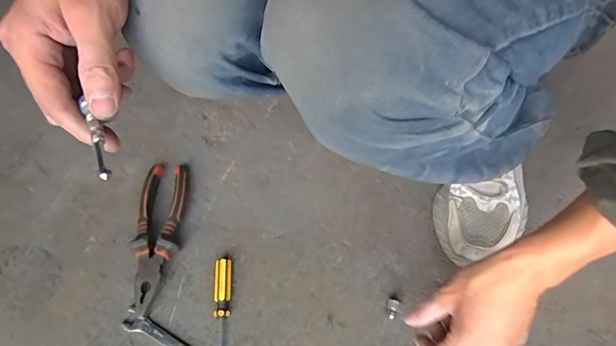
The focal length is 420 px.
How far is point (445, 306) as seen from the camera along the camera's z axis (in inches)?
15.67

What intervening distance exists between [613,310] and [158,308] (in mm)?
539

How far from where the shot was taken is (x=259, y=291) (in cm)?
50.9

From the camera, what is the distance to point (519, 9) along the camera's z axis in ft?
0.74

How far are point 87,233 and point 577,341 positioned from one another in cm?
60.4

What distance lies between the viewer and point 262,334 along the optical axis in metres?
0.49

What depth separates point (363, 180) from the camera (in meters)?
0.58

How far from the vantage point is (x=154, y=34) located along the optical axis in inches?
10.52

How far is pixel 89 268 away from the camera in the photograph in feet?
1.68

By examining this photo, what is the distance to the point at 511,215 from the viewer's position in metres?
0.51

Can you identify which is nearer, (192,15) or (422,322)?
(192,15)

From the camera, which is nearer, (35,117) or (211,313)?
(211,313)

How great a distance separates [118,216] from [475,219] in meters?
0.45

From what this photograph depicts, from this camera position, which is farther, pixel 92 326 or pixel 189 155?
pixel 189 155

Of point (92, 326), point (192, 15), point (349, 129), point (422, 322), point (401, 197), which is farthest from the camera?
point (401, 197)

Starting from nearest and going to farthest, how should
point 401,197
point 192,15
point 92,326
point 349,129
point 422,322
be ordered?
point 349,129 < point 192,15 < point 422,322 < point 92,326 < point 401,197

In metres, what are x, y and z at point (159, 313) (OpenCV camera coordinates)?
(-0.173, 0.164, 0.491)

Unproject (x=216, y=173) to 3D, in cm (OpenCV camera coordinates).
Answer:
(-12.6, 0.0, 57.9)

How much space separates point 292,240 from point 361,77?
1.194 ft

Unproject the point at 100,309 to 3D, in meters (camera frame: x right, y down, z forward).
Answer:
(-0.240, 0.158, 0.489)

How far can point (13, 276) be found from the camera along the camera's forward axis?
50.5 cm

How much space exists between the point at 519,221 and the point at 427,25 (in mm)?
395
